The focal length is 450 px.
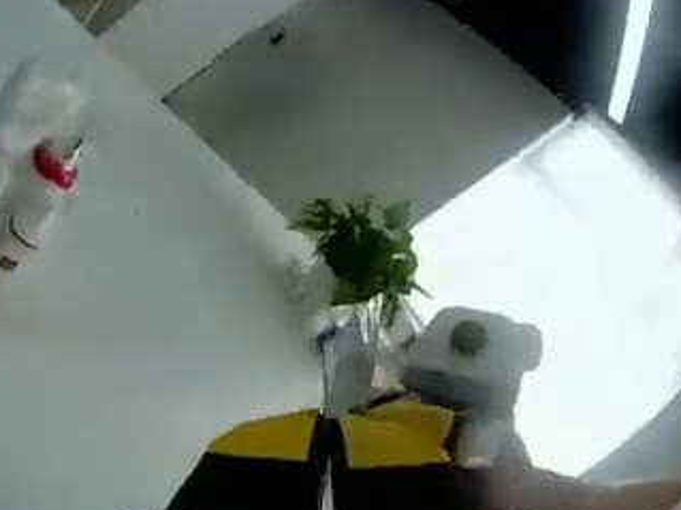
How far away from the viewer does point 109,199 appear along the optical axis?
58.1cm

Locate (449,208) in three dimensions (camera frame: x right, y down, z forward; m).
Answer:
(0.644, -0.270, 2.610)

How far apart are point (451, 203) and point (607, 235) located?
0.973 m

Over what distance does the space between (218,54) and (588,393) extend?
119.72 inches

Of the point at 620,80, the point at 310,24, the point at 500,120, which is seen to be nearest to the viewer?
the point at 620,80

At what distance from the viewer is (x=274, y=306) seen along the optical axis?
993 millimetres

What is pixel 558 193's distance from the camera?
8.070 ft

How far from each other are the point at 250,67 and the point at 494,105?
189.1 cm

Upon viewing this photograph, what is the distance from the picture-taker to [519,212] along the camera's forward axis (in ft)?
8.181

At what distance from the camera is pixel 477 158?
2.641 meters

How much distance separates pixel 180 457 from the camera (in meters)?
0.403

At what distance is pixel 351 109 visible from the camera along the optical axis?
295.7cm

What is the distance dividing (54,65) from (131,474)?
662 millimetres

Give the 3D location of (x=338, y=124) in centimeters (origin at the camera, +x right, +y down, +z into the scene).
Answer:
(-1.3, -87.0, 294.4)

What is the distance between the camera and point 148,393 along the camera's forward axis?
42.4 centimetres

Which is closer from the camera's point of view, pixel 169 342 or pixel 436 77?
pixel 169 342

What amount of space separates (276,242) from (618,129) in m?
2.383

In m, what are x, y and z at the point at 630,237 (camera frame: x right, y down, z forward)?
(1.706, -0.058, 2.263)

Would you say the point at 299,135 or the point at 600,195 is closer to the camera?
the point at 600,195

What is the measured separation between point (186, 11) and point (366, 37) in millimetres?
1391

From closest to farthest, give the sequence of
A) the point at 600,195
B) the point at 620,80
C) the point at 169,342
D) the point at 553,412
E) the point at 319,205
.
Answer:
the point at 169,342 < the point at 319,205 < the point at 620,80 < the point at 553,412 < the point at 600,195

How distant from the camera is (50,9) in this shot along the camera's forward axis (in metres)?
0.692

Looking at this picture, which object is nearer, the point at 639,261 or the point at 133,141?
the point at 133,141
